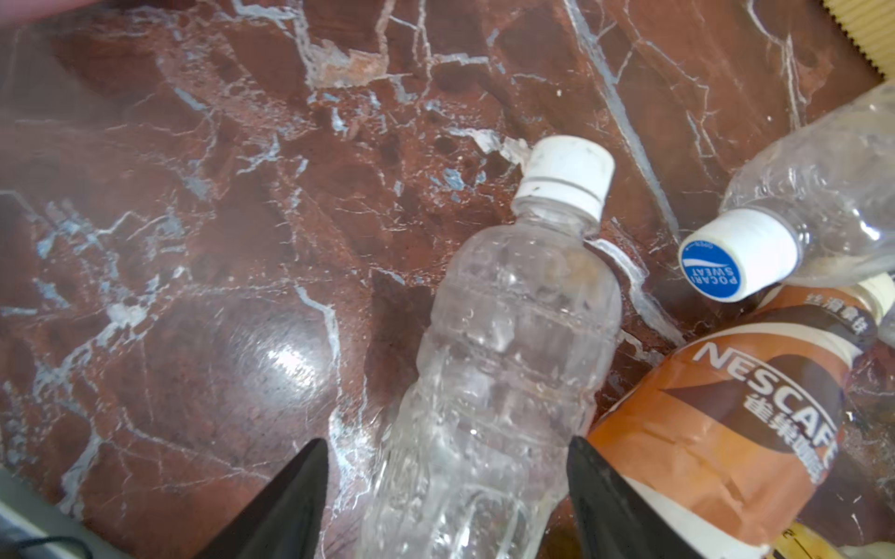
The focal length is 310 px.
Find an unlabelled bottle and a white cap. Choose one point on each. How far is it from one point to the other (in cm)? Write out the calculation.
Unlabelled bottle: at (452, 507), depth ≈ 9.3 cm
White cap: at (570, 169), depth ≈ 10.5 cm
Gap across the image ≈ 10.5 cm
Depth gap = 10.5 - 9.3 = 1.2 cm
Total distance = sqrt(gap across the image^2 + depth gap^2) = sqrt(10.5^2 + 1.2^2) = 10.6 cm
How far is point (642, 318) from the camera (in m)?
0.16
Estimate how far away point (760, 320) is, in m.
0.14
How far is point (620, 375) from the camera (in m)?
0.16
